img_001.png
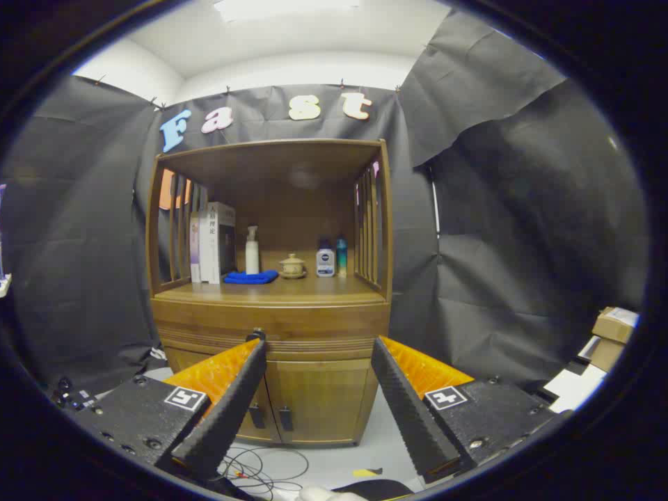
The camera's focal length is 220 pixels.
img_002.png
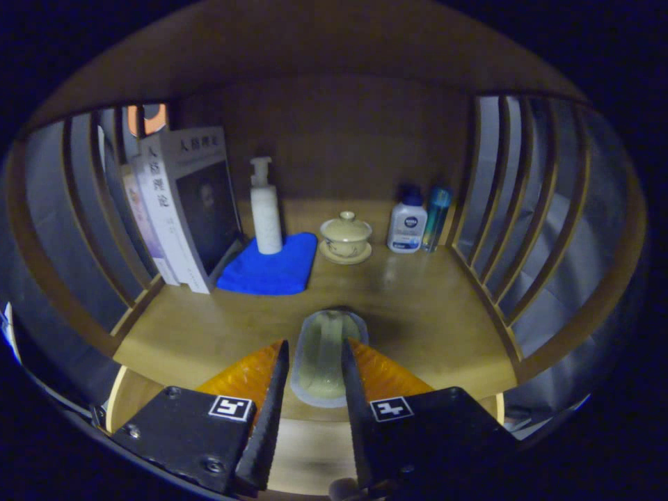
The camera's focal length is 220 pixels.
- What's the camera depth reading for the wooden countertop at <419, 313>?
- about 26.9 centimetres
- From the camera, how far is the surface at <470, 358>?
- about 19.7 centimetres
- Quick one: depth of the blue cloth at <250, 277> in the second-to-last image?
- about 71.4 centimetres
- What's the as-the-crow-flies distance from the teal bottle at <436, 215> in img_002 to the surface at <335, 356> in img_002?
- about 31.2 centimetres
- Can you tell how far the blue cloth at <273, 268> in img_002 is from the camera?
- about 32.9 centimetres
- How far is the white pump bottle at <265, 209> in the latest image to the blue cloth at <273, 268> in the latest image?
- about 10.9 centimetres
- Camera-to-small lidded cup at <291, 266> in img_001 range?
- about 82.3 centimetres
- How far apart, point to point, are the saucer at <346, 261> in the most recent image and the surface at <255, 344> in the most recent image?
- about 20.0 centimetres
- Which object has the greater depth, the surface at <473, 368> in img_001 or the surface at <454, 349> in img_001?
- the surface at <454, 349> in img_001
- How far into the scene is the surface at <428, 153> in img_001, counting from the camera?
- about 88.3 centimetres
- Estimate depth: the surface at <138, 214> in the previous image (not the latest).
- about 86.7 centimetres
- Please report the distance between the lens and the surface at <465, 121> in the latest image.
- about 26.5 centimetres
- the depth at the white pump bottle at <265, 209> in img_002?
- about 34.1 centimetres
